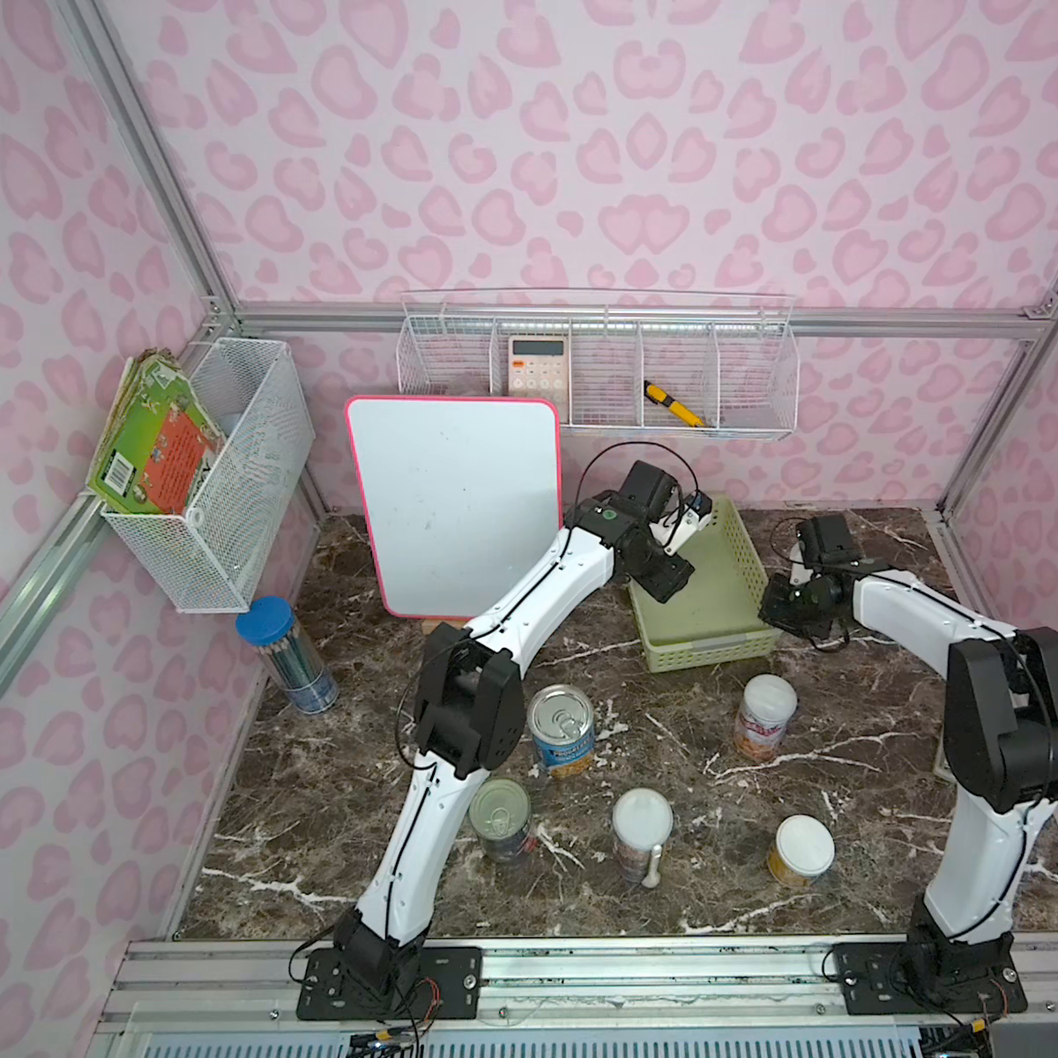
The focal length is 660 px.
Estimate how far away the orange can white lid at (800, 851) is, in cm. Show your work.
Actual size: about 8.0 cm
Opposite edges: (766, 851), (835, 851)
Size in the image = 835 - 766 = 69 px
Distance = focal length * actual size / size in the image = 660 * 8.0 / 69 = 76.5 cm
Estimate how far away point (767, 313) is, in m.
0.967
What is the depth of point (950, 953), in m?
0.636
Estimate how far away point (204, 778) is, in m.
0.934
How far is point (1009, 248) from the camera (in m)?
0.914
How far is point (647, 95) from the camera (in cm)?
78.3
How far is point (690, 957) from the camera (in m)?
0.773
